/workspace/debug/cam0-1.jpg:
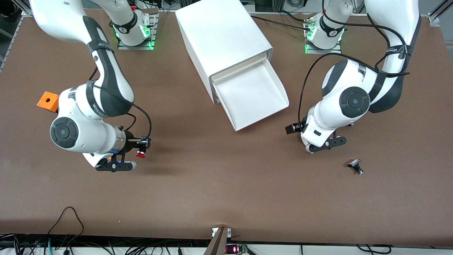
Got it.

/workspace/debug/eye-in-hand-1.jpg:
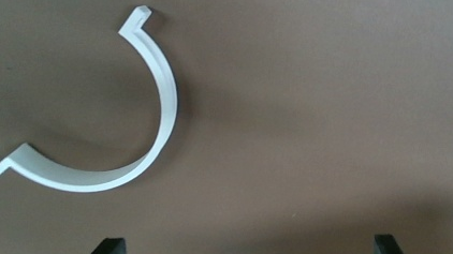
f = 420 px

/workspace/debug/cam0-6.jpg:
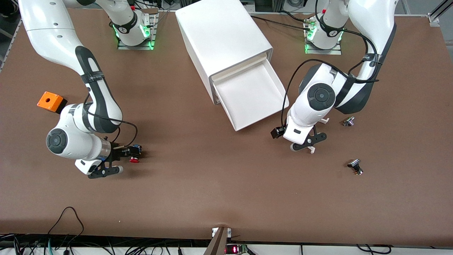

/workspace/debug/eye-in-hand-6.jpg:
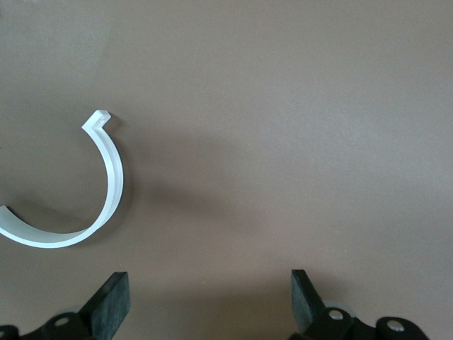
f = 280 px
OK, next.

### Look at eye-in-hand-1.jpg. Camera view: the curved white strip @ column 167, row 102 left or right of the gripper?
Easy: left.

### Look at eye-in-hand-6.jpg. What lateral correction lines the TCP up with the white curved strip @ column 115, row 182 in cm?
Around 11.2 centimetres to the left.

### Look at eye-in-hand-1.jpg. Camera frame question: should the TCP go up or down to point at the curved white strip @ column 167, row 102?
That's a move up.

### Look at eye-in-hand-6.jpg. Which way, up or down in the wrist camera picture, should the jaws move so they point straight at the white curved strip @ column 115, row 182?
Head up to aim at the white curved strip @ column 115, row 182.

